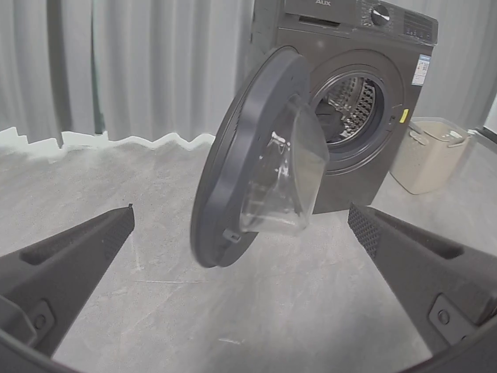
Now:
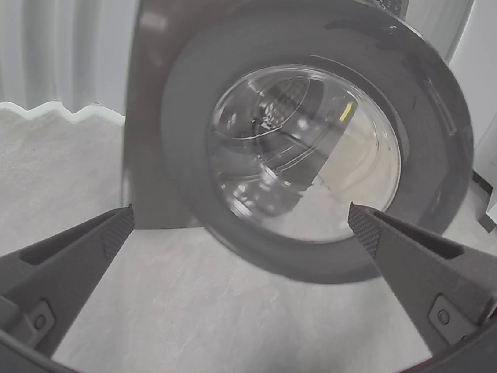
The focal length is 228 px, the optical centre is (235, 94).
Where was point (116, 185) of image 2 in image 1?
hidden
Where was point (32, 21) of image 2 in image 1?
[156, 73]
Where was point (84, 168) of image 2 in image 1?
hidden
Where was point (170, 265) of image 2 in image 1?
[283, 243]
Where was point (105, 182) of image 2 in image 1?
hidden
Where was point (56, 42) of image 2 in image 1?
[175, 87]
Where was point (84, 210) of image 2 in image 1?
hidden
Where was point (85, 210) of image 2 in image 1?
hidden
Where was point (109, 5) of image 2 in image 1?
[215, 57]
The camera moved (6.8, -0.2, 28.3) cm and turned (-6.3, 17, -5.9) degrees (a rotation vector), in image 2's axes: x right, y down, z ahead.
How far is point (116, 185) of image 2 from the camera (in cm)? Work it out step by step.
Same point in image 1: hidden, so can't triangulate
Depth by eye ≈ 68.2 cm
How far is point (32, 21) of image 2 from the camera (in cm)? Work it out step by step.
Same point in image 1: (156, 73)
Lens distortion: too large to triangulate
Depth by eye ≈ 65.0 cm
